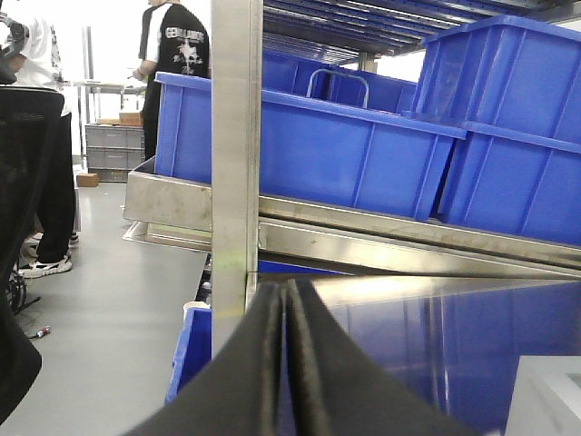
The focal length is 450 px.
**how far away is the spot at column 238, row 169 from the camera in this shot**
About 59.9 centimeters

**How far would I have to move to get from the spot at column 487, row 256 to the spot at column 383, row 93 in a straight line?**
About 97.0 centimeters

**how much further back is the spot at column 142, row 341 compared to the spot at column 476, row 58**
About 115.0 centimeters

**Estimate the true distance between the spot at column 352, row 322 and the spot at column 238, row 169.**
About 24.3 centimeters

**how much farther is the spot at column 439, row 60 compared to the spot at column 487, row 256**
About 19.1 centimeters

